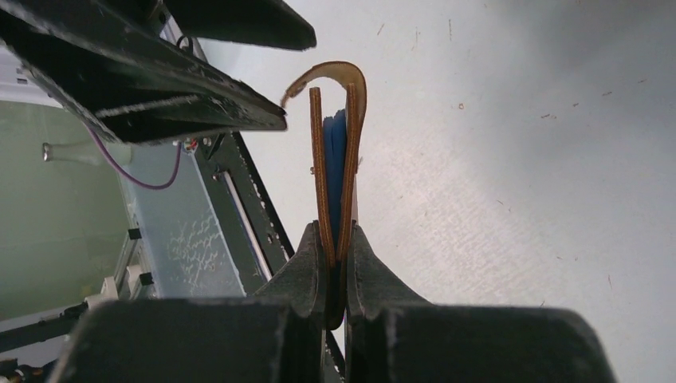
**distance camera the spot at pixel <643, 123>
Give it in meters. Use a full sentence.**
The estimated depth of the spot at pixel <643, 123> from the camera is 0.18 meters.

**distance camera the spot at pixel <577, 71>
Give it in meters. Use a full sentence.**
The estimated depth of the spot at pixel <577, 71> from the camera is 0.20 meters.

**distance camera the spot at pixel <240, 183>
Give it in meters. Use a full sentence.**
The estimated depth of the spot at pixel <240, 183> from the camera is 0.48 meters.

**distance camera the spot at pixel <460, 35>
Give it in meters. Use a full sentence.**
The estimated depth of the spot at pixel <460, 35> from the camera is 0.25 meters.

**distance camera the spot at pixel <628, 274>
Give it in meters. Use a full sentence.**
The estimated depth of the spot at pixel <628, 274> from the camera is 0.19 meters.

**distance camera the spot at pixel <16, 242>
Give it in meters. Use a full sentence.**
The estimated depth of the spot at pixel <16, 242> from the camera is 1.31 meters.

